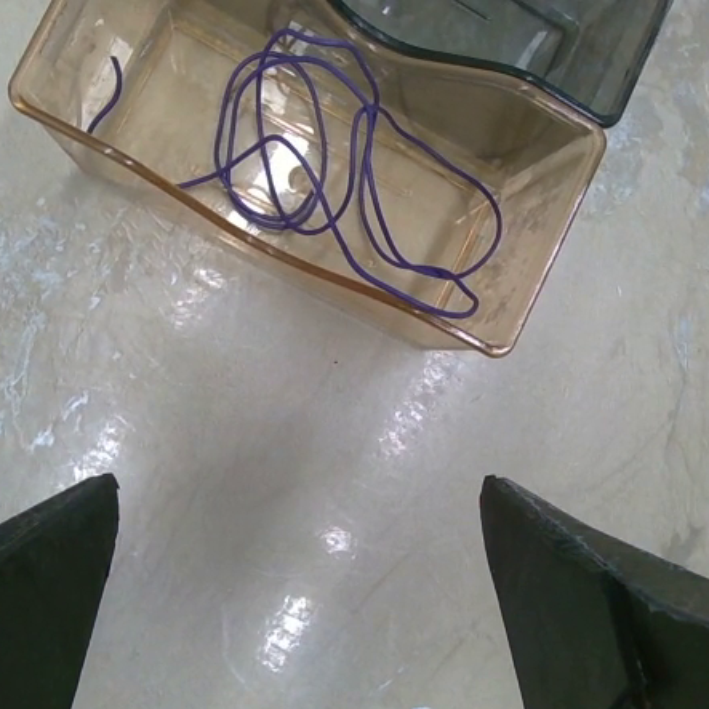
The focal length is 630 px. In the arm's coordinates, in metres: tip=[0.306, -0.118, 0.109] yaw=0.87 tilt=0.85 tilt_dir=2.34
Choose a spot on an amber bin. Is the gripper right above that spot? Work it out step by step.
Amber bin: pixel (516, 136)
Spot straight below the gripper: (279, 452)
Offset right in the image ≈ 0.082 m
Offset up in the image ≈ 0.115 m
Image right, in the arm's axes = (cos(yaw), sin(yaw)) = (cos(0.87), sin(0.87)) = (0.645, 0.764)
Image up, in the arm's axes = (-sin(yaw), cos(yaw)) = (-0.764, 0.645)
Move = offset right × image right + offset up × image up = 0.082 × (0.645, 0.764) + 0.115 × (-0.764, 0.645) = (-0.035, 0.137) m
Goal = tip + move = (0.306, -0.118) + (-0.035, 0.137) = (0.271, 0.019) m
Distance to move = √((-0.035)² + 0.137²) = 0.141 m
Lined up (within 0.02 m)? 0.141 ≥ 0.02, so no
